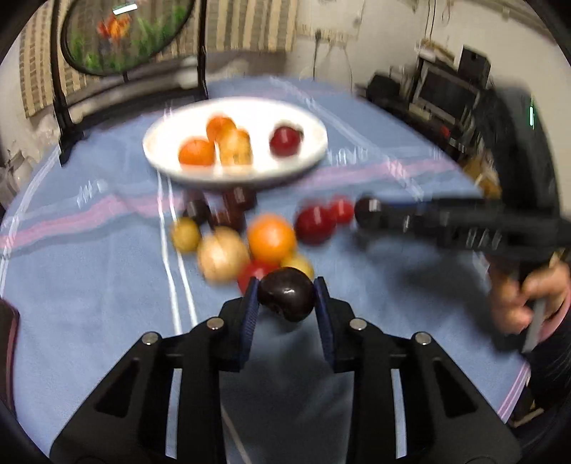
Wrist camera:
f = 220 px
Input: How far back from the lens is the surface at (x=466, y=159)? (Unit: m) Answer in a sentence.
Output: That's 0.836 m.
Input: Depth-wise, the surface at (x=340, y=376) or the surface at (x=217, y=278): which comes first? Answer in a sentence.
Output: The surface at (x=340, y=376) is closest.
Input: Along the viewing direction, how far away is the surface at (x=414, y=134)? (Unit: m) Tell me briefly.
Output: 0.428 m or so.
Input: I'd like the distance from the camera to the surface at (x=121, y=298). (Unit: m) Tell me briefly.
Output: Depth: 0.135 m.
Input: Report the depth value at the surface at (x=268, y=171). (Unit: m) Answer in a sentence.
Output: It's about 0.203 m away.
